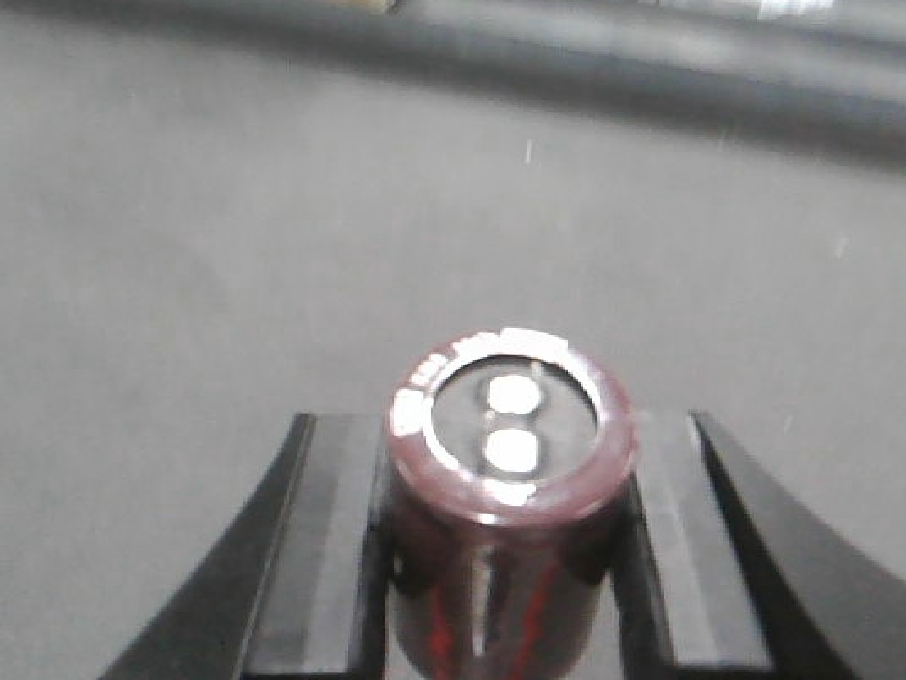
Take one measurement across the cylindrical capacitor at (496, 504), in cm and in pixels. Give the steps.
Actual size ≈ 2.6 cm
Edges: (389, 504), (619, 504)
Size in the image = 619 − 389 = 230 px
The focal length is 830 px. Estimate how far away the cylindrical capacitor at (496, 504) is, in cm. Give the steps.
Depth = focal length × actual size ÷ size in the image = 830 × 2.6 ÷ 230 = 9.4 cm
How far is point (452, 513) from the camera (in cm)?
9.1
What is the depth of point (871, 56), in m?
1.082
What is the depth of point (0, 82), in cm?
84.8
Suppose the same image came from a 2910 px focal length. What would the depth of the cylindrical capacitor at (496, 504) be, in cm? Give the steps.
Depth = focal length × actual size ÷ size in the image = 2910 × 2.6 ÷ 230 = 32.9 cm
